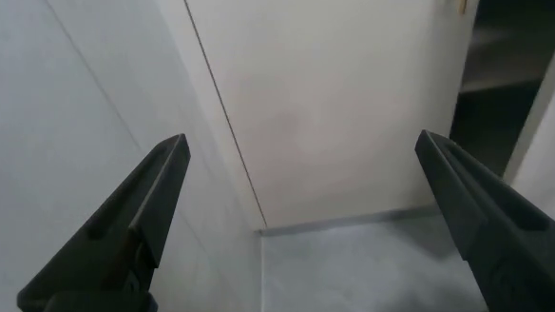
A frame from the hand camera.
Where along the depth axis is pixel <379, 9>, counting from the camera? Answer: Roughly 41.7cm from the viewpoint.
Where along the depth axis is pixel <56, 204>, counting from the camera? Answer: Roughly 19.6cm from the viewpoint.
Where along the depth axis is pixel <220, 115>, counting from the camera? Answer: Roughly 52.3cm from the viewpoint.
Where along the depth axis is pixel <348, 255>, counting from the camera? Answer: Roughly 71.5cm from the viewpoint.
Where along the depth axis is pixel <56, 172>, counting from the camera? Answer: Roughly 20.0cm from the viewpoint.
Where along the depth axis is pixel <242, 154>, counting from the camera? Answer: Roughly 58.3cm from the viewpoint.
